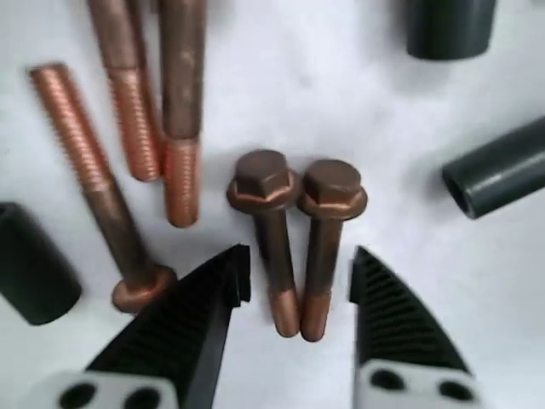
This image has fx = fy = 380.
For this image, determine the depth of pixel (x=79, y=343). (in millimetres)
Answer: Approximately 154 mm.
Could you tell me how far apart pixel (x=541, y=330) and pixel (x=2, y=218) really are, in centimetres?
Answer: Approximately 21.3 cm.
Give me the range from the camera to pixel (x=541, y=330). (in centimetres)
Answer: Approximately 17.3 cm.
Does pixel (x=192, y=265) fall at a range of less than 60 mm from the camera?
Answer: Nope.
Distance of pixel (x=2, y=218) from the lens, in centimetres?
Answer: Approximately 10.5 cm.
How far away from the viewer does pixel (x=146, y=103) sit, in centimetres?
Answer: Approximately 10.1 cm.
